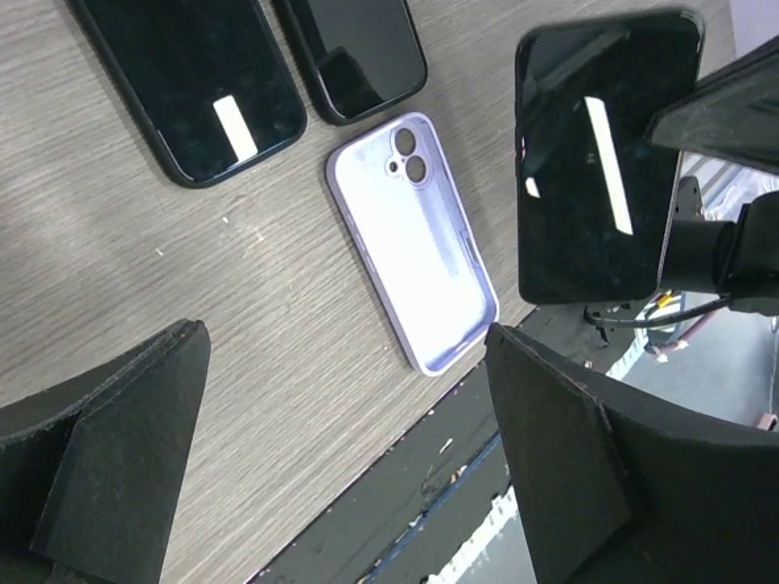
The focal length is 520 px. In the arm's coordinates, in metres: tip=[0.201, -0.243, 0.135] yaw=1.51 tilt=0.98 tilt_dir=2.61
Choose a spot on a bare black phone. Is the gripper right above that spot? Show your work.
Bare black phone: pixel (173, 21)
Where the gripper would land: (207, 298)
Error right in the image ≈ -0.019 m
Error up in the image ≈ 0.121 m
Image right, in the arm's axes = (cos(yaw), sin(yaw)) = (cos(1.51), sin(1.51)) = (0.061, 0.998)
Image up, in the arm's axes = (-sin(yaw), cos(yaw)) = (-0.998, 0.061)
Move = error right × image right + error up × image up = -0.019 × (0.061, 0.998) + 0.121 × (-0.998, 0.061) = (-0.122, -0.012) m
Target = tip + move = (0.201, -0.243) + (-0.122, -0.012) = (0.079, -0.255) m
Distance to move = √((-0.122)² + (-0.012)²) = 0.123 m
Lined up (within 0.02 m)? 0.123 ≥ 0.02, so no
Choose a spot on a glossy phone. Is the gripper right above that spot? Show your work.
Glossy phone: pixel (596, 78)
Where the gripper would land: (207, 298)
Error right in the image ≈ 0.122 m
Error up in the image ≈ 0.095 m
Image right, in the arm's axes = (cos(yaw), sin(yaw)) = (cos(1.51), sin(1.51)) = (0.061, 0.998)
Image up, in the arm's axes = (-sin(yaw), cos(yaw)) = (-0.998, 0.061)
Move = error right × image right + error up × image up = 0.122 × (0.061, 0.998) + 0.095 × (-0.998, 0.061) = (-0.087, 0.128) m
Target = tip + move = (0.201, -0.243) + (-0.087, 0.128) = (0.114, -0.115) m
Distance to move = √((-0.087)² + 0.128²) = 0.155 m
Lined up (within 0.02 m)? 0.155 ≥ 0.02, so no
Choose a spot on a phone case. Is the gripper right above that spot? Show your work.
Phone case: pixel (411, 230)
Where the gripper would land: (207, 298)
Error right in the image ≈ 0.124 m
Error up in the image ≈ 0.036 m
Image right, in the arm's axes = (cos(yaw), sin(yaw)) = (cos(1.51), sin(1.51)) = (0.061, 0.998)
Image up, in the arm's axes = (-sin(yaw), cos(yaw)) = (-0.998, 0.061)
Move = error right × image right + error up × image up = 0.124 × (0.061, 0.998) + 0.036 × (-0.998, 0.061) = (-0.028, 0.126) m
Target = tip + move = (0.201, -0.243) + (-0.028, 0.126) = (0.173, -0.117) m
Distance to move = √((-0.028)² + 0.126²) = 0.129 m
Lined up (within 0.02 m)? 0.129 ≥ 0.02, so no
